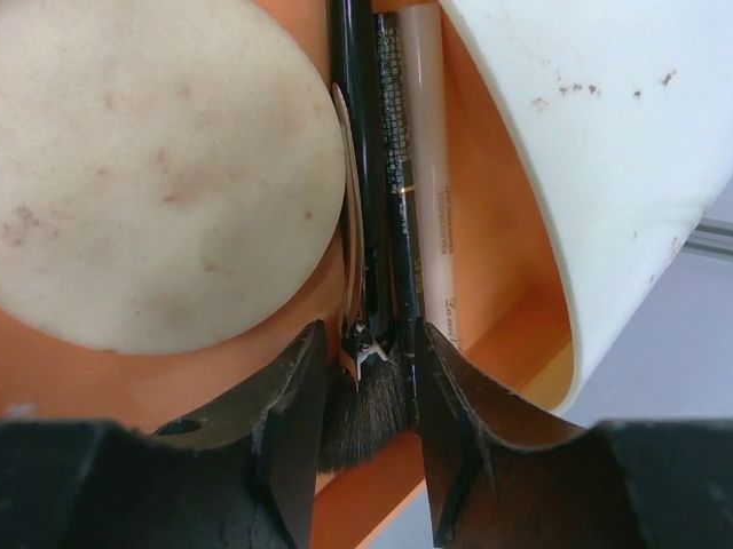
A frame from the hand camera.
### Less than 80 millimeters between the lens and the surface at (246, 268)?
Nope.

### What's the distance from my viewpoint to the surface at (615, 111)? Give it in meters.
Approximately 0.096 meters.

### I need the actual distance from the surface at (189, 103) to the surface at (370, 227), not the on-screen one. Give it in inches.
Approximately 2.4 inches.

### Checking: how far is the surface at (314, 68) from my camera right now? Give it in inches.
Approximately 4.8 inches.

